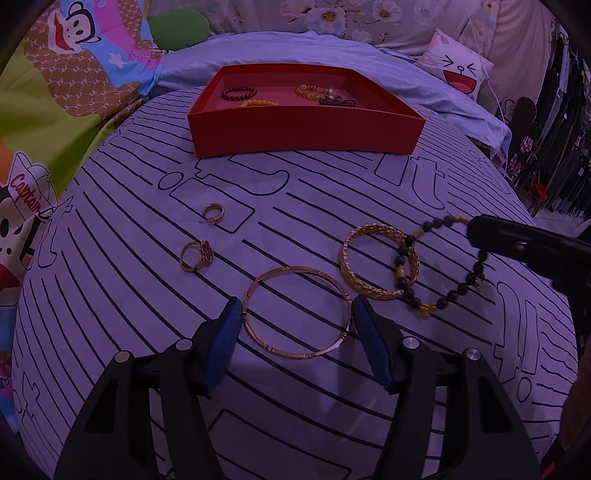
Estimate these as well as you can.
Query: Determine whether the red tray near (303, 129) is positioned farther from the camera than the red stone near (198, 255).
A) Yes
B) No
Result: A
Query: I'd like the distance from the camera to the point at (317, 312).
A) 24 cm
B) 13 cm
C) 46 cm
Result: B
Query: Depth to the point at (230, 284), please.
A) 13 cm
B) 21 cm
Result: A
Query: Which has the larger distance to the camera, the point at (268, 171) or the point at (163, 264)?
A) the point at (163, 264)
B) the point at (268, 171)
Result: B
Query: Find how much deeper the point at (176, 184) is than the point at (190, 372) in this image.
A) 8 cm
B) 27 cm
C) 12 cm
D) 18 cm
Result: C
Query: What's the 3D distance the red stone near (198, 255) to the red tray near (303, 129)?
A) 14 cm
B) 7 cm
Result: A
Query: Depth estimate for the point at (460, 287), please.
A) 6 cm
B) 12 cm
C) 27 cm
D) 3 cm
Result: B
